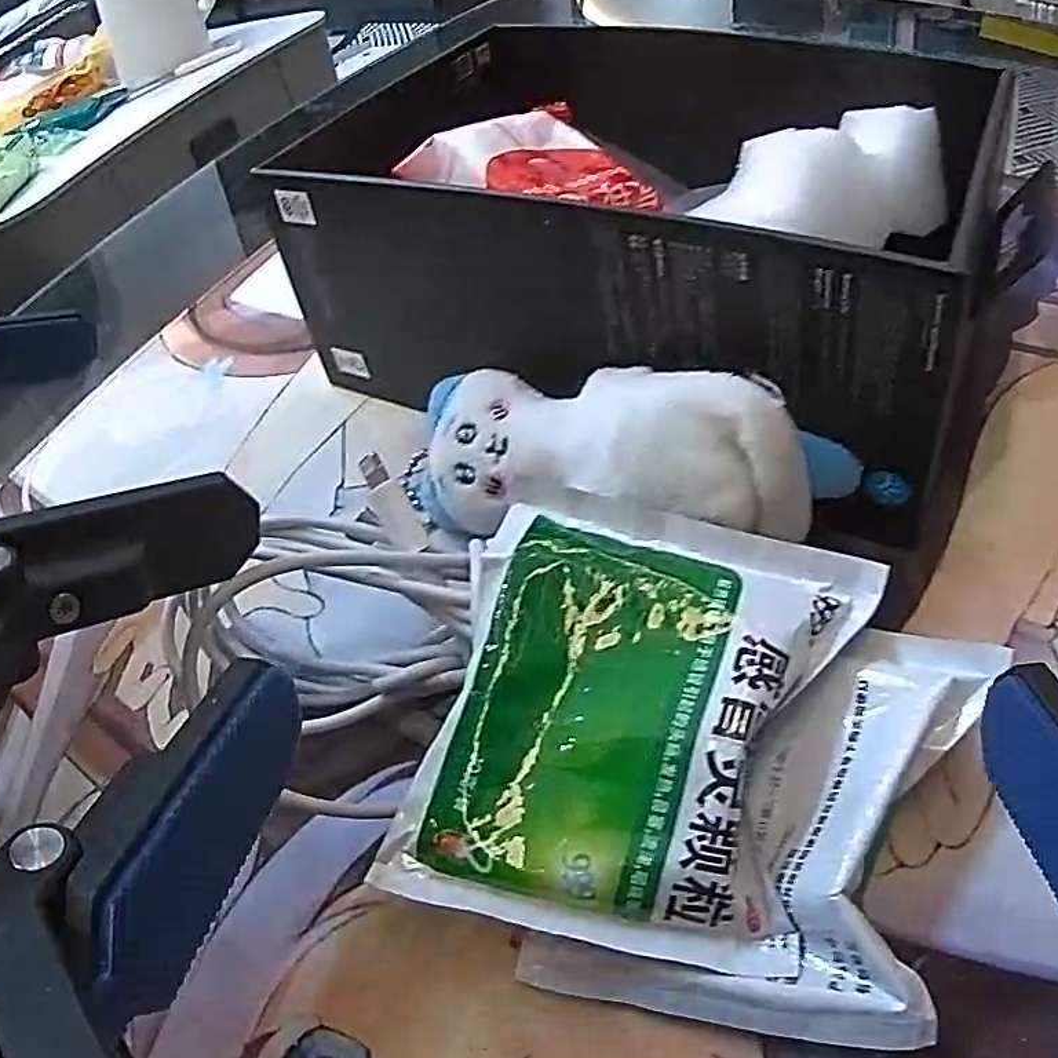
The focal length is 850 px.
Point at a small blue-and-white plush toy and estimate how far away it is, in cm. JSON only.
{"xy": [686, 444], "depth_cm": 15.5}
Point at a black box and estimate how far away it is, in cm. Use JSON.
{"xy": [419, 283], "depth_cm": 19.6}
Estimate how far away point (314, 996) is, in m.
0.121
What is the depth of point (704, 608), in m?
0.141
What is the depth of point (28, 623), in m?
0.094
